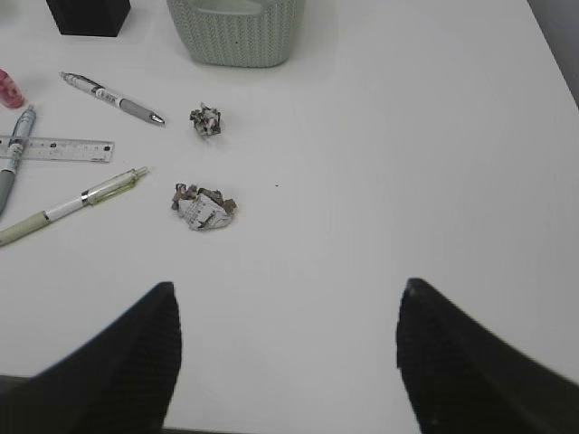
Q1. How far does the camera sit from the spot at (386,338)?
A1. Close to 338 millimeters.

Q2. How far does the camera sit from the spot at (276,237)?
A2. Close to 390 millimeters.

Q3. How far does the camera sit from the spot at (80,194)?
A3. Close to 403 millimeters.

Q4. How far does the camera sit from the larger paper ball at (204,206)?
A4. Close to 384 millimeters.

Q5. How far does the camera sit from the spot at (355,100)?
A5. Close to 497 millimeters.

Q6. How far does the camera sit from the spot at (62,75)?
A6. Close to 508 millimeters.

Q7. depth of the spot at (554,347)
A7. Maybe 334 millimeters.

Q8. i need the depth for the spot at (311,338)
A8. Maybe 337 millimeters.

